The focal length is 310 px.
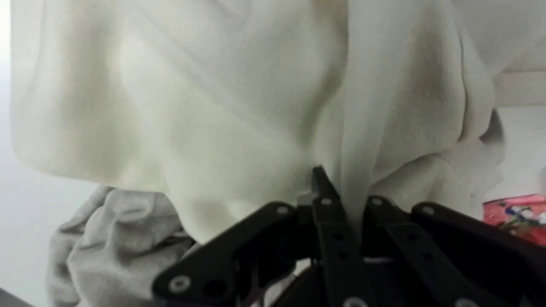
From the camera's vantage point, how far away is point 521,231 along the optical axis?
1.102 feet

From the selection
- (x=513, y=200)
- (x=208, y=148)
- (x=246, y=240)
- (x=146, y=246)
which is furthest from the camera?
(x=513, y=200)

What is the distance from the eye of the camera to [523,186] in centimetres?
36.9

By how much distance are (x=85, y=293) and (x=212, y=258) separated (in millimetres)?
259

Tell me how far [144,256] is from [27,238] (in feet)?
1.149

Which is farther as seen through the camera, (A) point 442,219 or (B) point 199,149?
(B) point 199,149

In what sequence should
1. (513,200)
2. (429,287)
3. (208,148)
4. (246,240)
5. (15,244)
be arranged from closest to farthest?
1. (429,287)
2. (246,240)
3. (208,148)
4. (513,200)
5. (15,244)

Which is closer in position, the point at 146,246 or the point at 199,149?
the point at 199,149

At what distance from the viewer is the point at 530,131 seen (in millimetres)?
333

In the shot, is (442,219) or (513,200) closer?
(442,219)

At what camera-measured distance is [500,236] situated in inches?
4.11

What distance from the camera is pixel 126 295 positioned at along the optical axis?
0.273 metres

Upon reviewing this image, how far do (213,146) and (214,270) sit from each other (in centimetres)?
10.5

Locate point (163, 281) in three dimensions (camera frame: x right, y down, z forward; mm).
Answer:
(-30, 34, 85)

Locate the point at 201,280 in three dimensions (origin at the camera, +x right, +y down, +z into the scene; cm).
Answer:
(-2.0, 3.4, 8.5)

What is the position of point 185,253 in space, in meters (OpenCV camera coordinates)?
(-0.086, 0.095, 0.299)

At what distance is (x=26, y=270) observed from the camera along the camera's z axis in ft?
1.799

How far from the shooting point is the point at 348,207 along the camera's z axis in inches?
5.41

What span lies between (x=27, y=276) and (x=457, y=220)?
2.304 feet

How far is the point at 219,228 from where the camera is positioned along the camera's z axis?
0.634 ft

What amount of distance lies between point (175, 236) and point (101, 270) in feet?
0.229

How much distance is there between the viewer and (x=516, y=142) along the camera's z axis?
13.39 inches

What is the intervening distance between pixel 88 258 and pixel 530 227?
0.450 metres
